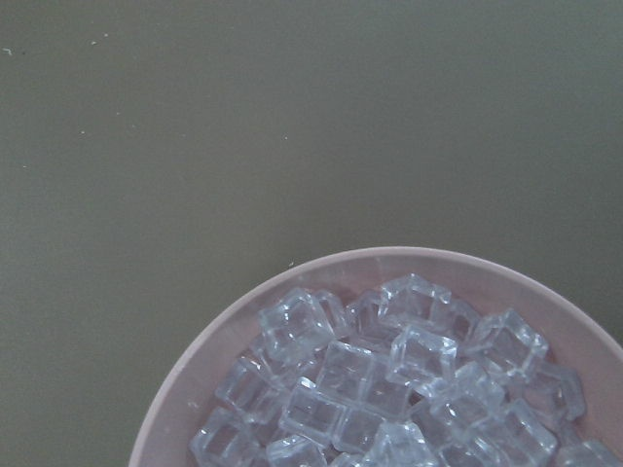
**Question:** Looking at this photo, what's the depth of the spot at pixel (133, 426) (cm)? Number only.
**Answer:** 25.3

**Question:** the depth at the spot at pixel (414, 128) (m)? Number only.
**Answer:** 0.275

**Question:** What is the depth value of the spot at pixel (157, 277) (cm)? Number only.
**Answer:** 26.8

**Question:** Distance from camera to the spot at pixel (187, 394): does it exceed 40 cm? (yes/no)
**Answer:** No

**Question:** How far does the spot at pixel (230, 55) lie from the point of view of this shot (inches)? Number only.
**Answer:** 11.4

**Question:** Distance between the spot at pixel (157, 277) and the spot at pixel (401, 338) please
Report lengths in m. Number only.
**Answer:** 0.150

